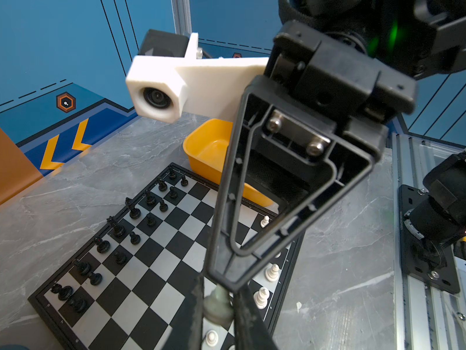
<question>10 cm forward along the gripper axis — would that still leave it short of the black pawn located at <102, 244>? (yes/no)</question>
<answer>Yes.</answer>
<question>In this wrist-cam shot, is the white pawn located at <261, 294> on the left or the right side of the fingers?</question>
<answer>right</answer>
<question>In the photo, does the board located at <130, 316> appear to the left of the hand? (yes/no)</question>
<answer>Yes.</answer>
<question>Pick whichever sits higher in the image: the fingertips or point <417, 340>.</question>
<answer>The fingertips.</answer>
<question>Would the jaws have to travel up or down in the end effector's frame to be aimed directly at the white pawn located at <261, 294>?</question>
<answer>down</answer>
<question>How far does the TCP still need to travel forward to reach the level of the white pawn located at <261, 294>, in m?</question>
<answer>0.11</answer>
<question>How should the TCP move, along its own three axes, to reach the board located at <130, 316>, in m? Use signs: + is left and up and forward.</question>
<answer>0.12, -0.20, 0.10</answer>
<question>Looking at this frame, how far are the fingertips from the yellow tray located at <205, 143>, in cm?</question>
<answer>44</answer>
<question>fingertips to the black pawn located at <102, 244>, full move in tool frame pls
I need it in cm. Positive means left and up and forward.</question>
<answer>19, -16, 18</answer>
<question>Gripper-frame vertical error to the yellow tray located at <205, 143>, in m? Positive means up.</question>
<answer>-0.08</answer>
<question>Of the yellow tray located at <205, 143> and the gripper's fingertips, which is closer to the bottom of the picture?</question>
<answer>The gripper's fingertips.</answer>
